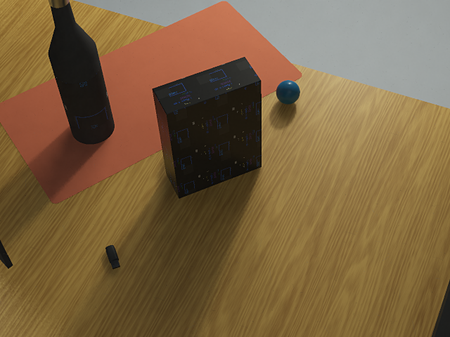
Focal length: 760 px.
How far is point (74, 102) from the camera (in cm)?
123.8
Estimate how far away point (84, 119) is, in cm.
126.8
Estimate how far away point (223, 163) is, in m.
1.22
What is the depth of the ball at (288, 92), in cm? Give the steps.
True span ≈ 4.2 cm
Edges: (288, 80), (288, 104)
Apparent span = 104 − 80 = 24 px
Depth = focal length × true span ÷ apparent span = 760 × 4.2 ÷ 24 = 133.0 cm
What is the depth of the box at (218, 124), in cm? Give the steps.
True span ≈ 16.2 cm
Edges: (162, 144), (261, 110)
Apparent span = √((261 − 162)² + (144 − 110)²) = 105 px
Depth = focal length × true span ÷ apparent span = 760 × 16.2 ÷ 105 = 117.3 cm
